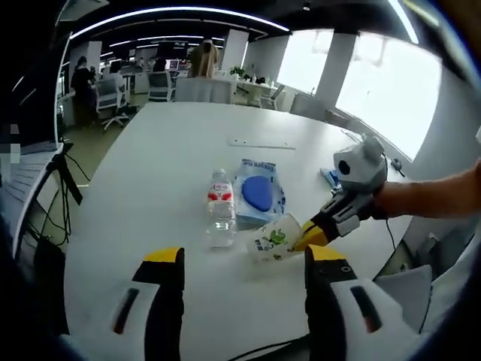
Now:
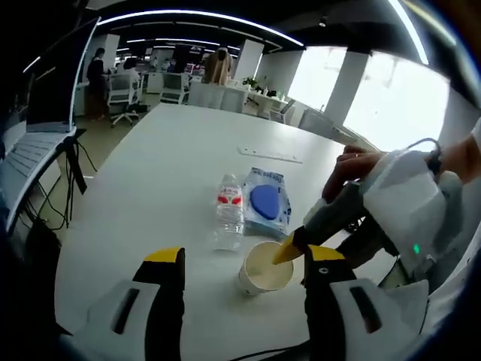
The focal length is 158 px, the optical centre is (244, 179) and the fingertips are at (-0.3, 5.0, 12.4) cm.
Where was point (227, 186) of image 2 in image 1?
[216, 182]
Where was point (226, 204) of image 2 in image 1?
[216, 201]
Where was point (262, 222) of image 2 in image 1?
[255, 215]
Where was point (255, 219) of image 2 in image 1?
[248, 212]
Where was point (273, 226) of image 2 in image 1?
[267, 218]
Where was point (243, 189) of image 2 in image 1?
[234, 182]
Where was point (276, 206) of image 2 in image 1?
[270, 197]
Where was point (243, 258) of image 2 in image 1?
[238, 253]
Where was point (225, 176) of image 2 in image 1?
[214, 172]
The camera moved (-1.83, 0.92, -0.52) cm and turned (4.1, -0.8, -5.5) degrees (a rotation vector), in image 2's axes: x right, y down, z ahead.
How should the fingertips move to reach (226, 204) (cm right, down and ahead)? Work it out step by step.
Same point in image 1: (216, 201)
Lens distortion: small
Corrected for the turn = (216, 201) rotated by (-4.1, 0.8, 5.5) degrees = (215, 210)
Parallax in x = 215 - 226 = -11 px
Pixels from centre = 215 - 244 = -29 px
Depth = (focal length * move right - pixels from centre * move ahead) / parallax = (158 * (-1.83) - (-29) * (-0.52)) / (-11) = (-289.14 - 15.08) / (-11) = -304.22 / (-11) = 27.7 cm
Right of the camera = (x - centre x) * depth / focal length = (226 - 244) * 27.7 / 158 = -3.2 cm
Down from the camera = (y - centre y) * depth / focal length = (204 - 179) * 27.7 / 158 = 4.4 cm
From the fingertips = (right, down, depth) - fingertips = (-3.2, 4.4, 27.7) - (-0.3, 5.0, 12.4) = (-2.9, -0.6, 15.3) cm
If I closed now, would that point be between the fingertips? no
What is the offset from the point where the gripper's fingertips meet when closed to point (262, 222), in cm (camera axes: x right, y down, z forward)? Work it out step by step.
Same point in image 1: (255, 215)
Lens distortion: small
Corrected for the turn = (255, 215) rotated by (-4.1, 0.8, 5.5) degrees = (253, 228)
Parallax in x = 253 - 262 = -9 px, too small to triangulate
Depth by eye ~ 33.1 cm
Right of the camera ~ 3.8 cm
Down from the camera ~ 9.3 cm
From the fingertips = (right, down, depth) - fingertips = (3.8, 9.3, 33.1) - (-0.3, 5.0, 12.4) = (4.1, 4.3, 20.7) cm
If I closed now, would that point be between the fingertips? no
